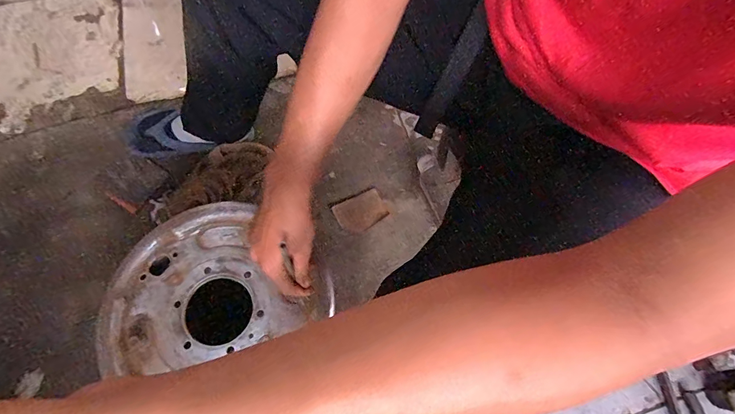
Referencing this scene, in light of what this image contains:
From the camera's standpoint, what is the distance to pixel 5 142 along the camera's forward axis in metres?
0.786

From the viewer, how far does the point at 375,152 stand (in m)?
0.837

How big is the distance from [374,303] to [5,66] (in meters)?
1.161

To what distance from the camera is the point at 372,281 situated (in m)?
0.722

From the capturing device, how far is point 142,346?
19.37 inches

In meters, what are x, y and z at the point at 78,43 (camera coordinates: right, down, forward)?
(-0.723, -0.410, 0.960)

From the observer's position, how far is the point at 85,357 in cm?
67.9

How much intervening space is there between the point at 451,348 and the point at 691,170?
0.275 m

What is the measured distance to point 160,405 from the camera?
142 mm

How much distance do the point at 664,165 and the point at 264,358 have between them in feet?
1.109

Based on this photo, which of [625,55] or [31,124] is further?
[31,124]

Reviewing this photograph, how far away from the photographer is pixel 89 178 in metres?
0.812

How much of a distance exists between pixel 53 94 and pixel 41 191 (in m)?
0.275

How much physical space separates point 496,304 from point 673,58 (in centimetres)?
21.7

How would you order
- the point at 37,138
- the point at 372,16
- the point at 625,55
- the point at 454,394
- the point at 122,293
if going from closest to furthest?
the point at 454,394 < the point at 625,55 < the point at 372,16 < the point at 122,293 < the point at 37,138

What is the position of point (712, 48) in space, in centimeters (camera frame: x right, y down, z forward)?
(21.4, -9.8, 23.7)

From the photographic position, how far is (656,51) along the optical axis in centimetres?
26.2

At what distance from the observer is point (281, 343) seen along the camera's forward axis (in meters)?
0.176

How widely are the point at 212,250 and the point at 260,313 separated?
0.118 meters

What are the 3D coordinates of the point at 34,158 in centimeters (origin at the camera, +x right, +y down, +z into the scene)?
(-67.4, -9.9, 77.7)

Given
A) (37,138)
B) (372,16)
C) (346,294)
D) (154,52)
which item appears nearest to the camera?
(372,16)

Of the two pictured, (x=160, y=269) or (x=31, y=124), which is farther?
(x=31, y=124)

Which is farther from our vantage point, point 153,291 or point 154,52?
point 154,52
